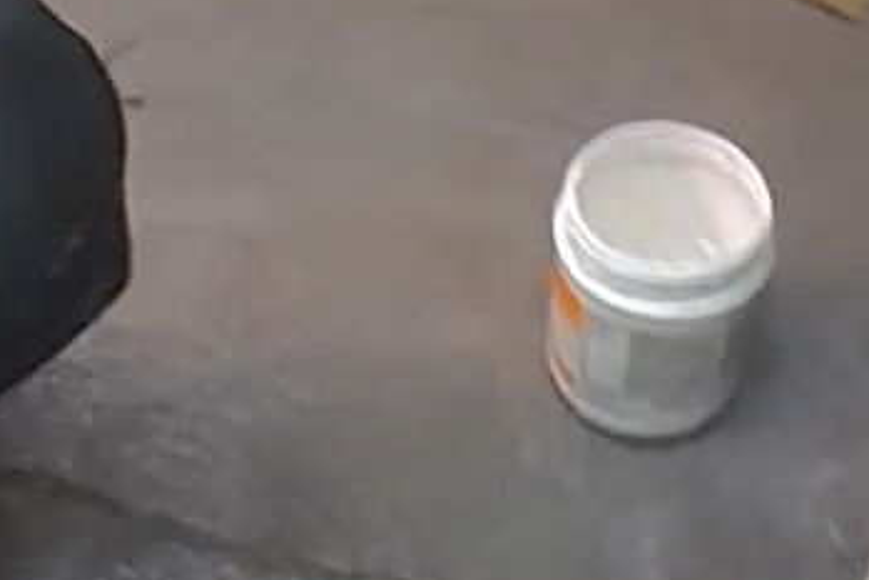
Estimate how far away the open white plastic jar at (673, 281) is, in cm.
73.8
